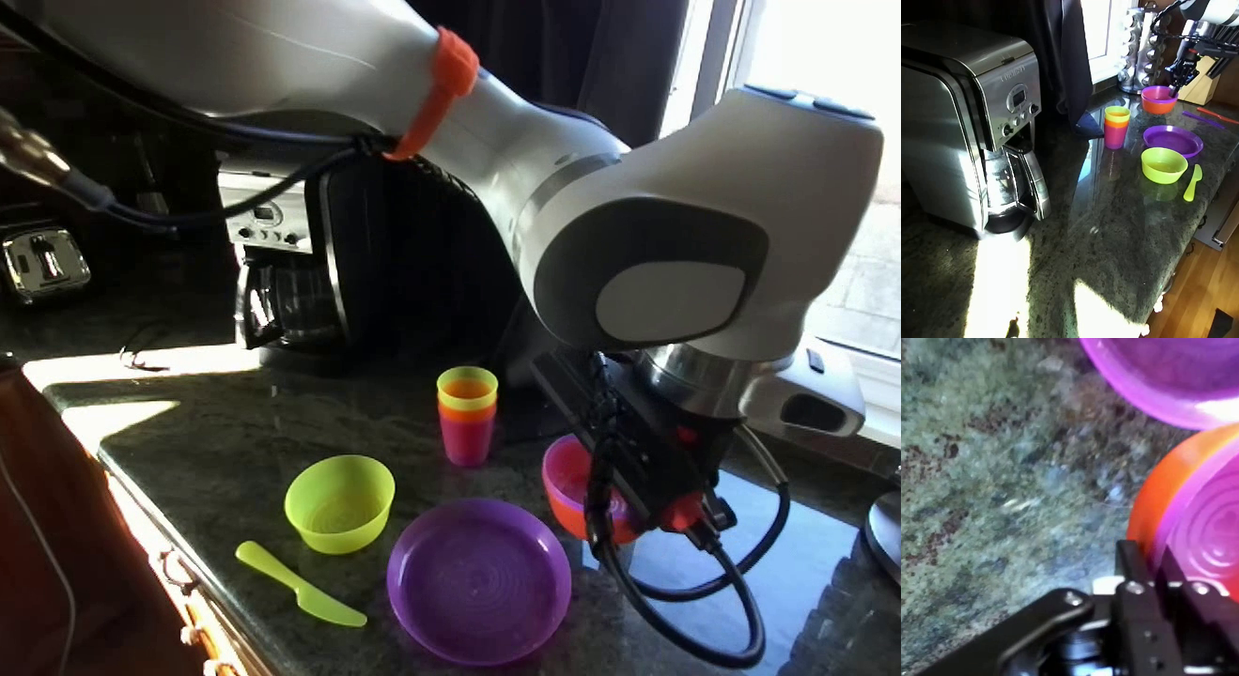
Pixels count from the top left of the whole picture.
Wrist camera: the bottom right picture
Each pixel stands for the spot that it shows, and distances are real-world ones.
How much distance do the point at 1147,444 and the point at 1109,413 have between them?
3.1 centimetres

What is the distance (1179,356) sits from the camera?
252 mm

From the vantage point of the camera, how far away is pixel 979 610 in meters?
0.291

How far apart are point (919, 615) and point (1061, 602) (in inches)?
7.85

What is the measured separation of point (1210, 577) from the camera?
8.29 inches

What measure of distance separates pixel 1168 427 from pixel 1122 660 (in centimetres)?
20.1

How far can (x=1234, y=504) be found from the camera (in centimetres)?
19.7

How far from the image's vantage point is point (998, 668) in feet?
0.300

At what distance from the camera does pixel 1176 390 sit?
0.258m

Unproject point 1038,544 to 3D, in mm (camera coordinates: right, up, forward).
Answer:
(-21, -24, 282)

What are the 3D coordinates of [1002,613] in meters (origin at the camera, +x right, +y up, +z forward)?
(-0.046, -0.072, 0.296)

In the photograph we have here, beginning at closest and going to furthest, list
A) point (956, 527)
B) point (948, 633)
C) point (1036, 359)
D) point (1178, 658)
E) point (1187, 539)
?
point (1178, 658), point (1187, 539), point (1036, 359), point (956, 527), point (948, 633)

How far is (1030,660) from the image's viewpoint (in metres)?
0.099

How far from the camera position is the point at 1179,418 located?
247 mm

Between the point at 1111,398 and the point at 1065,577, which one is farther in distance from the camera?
the point at 1065,577

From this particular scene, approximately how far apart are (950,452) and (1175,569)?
0.158m

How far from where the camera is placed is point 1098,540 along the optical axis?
0.946 ft

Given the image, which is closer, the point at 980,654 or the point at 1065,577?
the point at 980,654

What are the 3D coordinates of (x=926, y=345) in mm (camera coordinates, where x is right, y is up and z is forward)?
(-74, 83, 231)

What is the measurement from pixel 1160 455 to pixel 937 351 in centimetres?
14.0

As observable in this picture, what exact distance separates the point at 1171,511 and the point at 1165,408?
0.116 metres

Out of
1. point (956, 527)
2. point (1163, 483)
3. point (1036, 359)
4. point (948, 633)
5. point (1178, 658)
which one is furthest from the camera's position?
point (948, 633)

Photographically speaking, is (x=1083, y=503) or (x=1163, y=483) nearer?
(x=1163, y=483)
